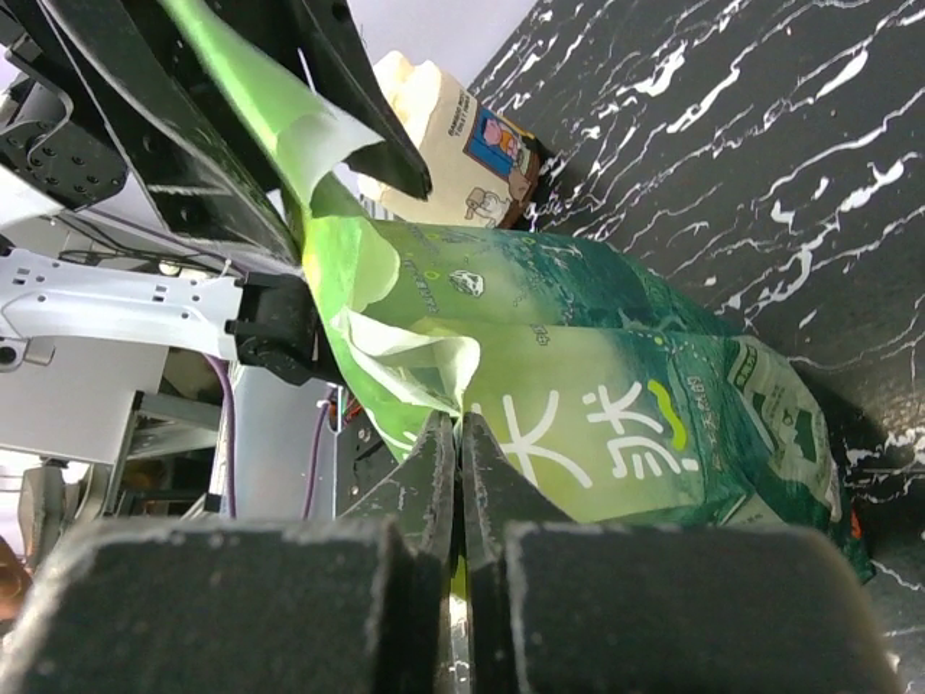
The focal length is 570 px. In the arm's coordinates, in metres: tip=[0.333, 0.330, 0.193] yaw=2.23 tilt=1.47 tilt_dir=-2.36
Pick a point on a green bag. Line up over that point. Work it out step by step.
Green bag: pixel (643, 412)
Where the gripper would land: (522, 447)
Gap right in the picture ≈ 0.016 m
Gap up in the picture ≈ 0.016 m
Picture right, in the arm's axes = (cos(yaw), sin(yaw)) = (cos(2.23), sin(2.23)) = (-0.612, 0.790)
Picture up, in the arm's axes = (-sin(yaw), cos(yaw)) = (-0.790, -0.612)
Move = gap right * picture right + gap up * picture up = 0.016 * (-0.612, 0.790) + 0.016 * (-0.790, -0.612) = (-0.022, 0.003) m
Goal = tip + move = (0.333, 0.330) + (-0.022, 0.003) = (0.311, 0.333) m
Distance to move = sqrt((-0.022)^2 + 0.003^2) = 0.022 m
Already lined up (within 0.02 m)? 0.022 >= 0.02, so no
